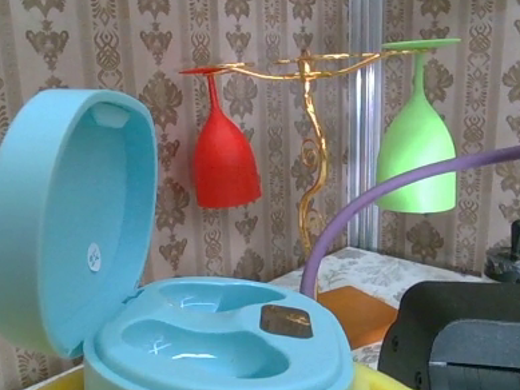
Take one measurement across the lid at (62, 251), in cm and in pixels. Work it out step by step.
Actual size ≈ 3.6 cm
Endpoints: (45, 351), (90, 90)
Apparent size = √((90 − 45)² + (351 − 90)²) = 265 px
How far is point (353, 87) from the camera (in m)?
0.918
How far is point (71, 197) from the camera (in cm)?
8.3
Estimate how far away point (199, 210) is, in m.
0.728
